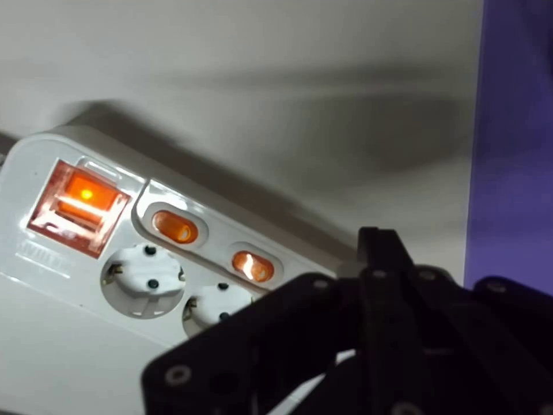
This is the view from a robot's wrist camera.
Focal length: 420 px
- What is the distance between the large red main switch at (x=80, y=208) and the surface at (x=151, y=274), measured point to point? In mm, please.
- It comes to 48 mm.
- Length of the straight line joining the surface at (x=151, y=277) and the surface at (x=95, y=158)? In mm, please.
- Roughly 67 mm.
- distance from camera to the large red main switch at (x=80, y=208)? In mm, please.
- That's 195 mm.
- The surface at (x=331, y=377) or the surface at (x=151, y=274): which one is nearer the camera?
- The surface at (x=331, y=377) is the nearer one.
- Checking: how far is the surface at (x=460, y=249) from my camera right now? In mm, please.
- 260 mm or so.
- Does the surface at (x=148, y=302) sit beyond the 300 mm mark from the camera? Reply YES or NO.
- NO
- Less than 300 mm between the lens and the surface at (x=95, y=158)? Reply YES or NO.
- YES
